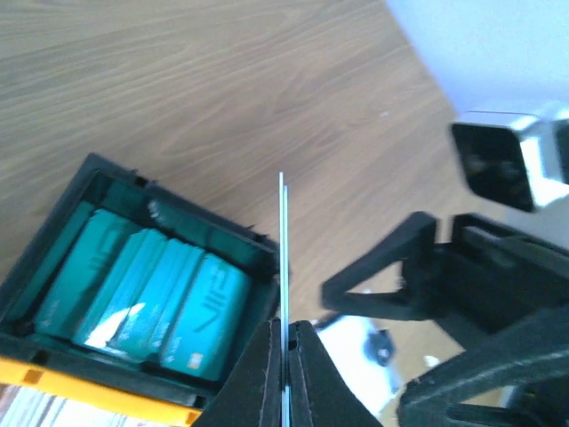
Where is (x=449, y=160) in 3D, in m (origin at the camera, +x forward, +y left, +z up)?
(0.524, -0.251, 0.086)

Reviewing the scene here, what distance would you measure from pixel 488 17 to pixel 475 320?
20.63 inches

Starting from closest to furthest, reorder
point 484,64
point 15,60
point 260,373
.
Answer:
point 260,373 → point 15,60 → point 484,64

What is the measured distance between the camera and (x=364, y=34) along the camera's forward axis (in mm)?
504

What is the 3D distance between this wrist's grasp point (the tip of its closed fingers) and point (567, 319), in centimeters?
9.6

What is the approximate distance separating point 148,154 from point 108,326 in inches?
5.91

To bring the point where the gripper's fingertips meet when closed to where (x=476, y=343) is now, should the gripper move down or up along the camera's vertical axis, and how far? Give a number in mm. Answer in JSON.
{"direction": "down", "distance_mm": 31}

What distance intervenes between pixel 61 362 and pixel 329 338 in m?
0.230

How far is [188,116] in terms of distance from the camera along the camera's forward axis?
0.340 m

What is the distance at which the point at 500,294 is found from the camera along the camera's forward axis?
0.167 meters

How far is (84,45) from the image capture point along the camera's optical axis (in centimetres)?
30.8

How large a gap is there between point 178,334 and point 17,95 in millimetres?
227

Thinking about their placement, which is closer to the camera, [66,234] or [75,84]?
[66,234]

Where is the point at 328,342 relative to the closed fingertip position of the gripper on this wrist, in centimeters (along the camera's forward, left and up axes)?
(24.4, -4.3, -8.8)

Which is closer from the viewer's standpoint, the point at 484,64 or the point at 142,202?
the point at 142,202

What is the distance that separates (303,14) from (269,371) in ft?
1.594

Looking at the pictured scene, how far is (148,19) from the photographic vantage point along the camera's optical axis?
0.345 m

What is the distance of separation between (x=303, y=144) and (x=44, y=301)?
284 mm

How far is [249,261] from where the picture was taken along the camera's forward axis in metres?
0.290

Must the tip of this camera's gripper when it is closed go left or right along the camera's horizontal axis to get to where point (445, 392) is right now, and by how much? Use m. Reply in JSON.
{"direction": "right", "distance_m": 0.052}

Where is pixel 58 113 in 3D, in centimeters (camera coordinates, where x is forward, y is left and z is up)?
(28.5, 18.6, 8.6)

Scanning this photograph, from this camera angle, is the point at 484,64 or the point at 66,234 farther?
the point at 484,64

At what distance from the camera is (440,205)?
0.488 metres

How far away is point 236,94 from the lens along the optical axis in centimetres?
37.3

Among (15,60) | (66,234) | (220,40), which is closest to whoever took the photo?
(66,234)

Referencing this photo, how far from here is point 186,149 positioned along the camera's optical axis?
12.98 inches

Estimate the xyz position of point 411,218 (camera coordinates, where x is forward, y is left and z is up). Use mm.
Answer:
(200, -73, -1)
